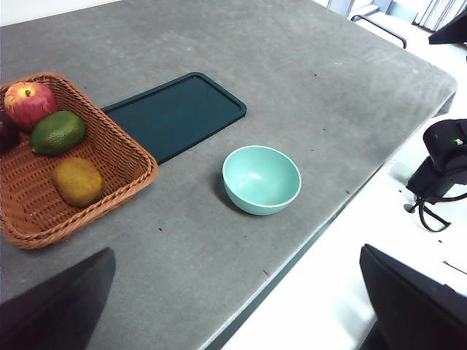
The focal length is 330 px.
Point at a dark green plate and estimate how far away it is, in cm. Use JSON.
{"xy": [169, 118], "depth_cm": 61.8}
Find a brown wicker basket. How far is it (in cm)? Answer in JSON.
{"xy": [38, 219], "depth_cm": 43.5}
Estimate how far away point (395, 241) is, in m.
0.518
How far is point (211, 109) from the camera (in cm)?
65.3
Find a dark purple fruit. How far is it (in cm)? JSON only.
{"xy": [9, 130], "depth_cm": 47.9}
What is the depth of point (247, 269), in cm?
45.1
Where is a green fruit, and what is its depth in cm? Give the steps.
Position in the image: (60, 130)
Opposite edges: (45, 118), (67, 149)
Size in pixels = sqrt((67 - 45)**2 + (149 - 118)**2) = 38 px
Actual size ~ 5.3 cm
Depth = focal length * actual size / size in pixels = 330 * 5.3 / 38 = 46.0 cm
